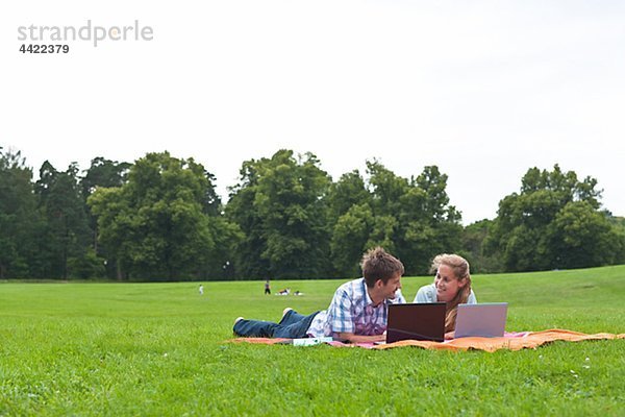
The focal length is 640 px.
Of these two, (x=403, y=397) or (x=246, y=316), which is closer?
(x=403, y=397)

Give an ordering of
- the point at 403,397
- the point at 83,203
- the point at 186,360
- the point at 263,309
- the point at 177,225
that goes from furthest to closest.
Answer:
the point at 83,203 > the point at 177,225 > the point at 263,309 > the point at 186,360 > the point at 403,397

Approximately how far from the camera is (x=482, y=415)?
12.8 feet

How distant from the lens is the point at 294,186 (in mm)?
66875

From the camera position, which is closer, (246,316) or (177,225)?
(246,316)

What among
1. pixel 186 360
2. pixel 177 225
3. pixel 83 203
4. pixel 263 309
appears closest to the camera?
pixel 186 360

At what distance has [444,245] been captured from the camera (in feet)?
200

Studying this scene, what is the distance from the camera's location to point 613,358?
5.73 meters

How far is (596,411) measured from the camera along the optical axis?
12.8ft

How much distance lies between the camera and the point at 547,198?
6131 cm

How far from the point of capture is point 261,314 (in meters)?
17.9

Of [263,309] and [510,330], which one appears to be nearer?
[510,330]

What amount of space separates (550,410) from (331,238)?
62.0 meters

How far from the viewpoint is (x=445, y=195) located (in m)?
63.3

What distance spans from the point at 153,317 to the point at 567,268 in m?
51.4

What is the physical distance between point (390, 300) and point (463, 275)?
3.17 feet

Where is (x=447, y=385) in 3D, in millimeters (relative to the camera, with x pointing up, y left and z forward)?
(-1304, -996, 4758)

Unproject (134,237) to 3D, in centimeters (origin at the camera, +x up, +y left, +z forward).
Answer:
(-278, 1721, 6244)

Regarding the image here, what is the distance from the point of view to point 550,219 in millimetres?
61594

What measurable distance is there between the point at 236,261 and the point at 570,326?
197 ft

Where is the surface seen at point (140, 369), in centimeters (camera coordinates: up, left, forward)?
(-147, 157, 588)

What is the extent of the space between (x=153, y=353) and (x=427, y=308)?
305 centimetres

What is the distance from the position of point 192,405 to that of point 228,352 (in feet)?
7.72
